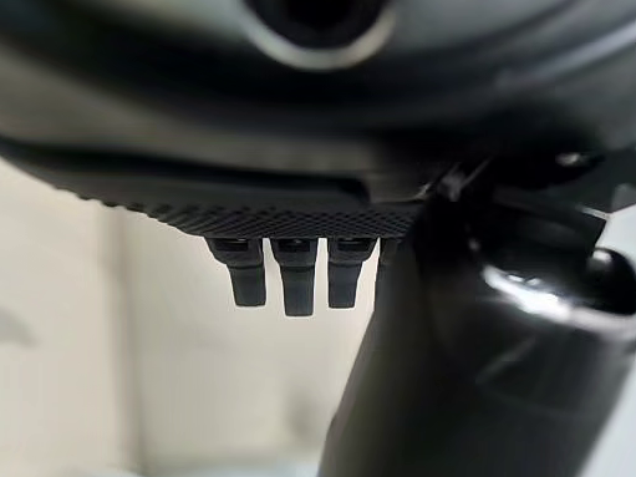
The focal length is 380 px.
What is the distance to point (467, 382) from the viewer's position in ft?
0.213

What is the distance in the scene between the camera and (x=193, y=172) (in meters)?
0.065

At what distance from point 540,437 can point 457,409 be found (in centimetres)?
1.6

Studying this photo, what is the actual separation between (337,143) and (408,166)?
0.53 inches

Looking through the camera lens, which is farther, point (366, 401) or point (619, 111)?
point (366, 401)

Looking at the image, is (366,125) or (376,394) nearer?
(366,125)

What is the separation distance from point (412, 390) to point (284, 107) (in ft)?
0.181

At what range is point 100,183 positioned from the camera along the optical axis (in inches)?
2.59

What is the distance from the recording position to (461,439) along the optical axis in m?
0.066

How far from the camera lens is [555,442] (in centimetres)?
6.4

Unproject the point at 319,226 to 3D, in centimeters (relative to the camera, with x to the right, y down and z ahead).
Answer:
(0.0, -0.3, 8.7)

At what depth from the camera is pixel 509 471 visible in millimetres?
66

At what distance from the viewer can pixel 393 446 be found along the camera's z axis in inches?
2.85

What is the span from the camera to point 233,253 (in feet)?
0.428

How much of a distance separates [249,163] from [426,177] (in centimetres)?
3.1

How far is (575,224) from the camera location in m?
0.066

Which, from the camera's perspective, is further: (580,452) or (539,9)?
(580,452)

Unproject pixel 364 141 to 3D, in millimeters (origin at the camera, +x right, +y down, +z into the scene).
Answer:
(7, -14, 58)

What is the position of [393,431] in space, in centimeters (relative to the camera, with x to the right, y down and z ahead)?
(1.5, 3.9, 7.3)

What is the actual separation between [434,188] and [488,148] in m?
0.012

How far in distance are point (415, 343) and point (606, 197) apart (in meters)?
0.043
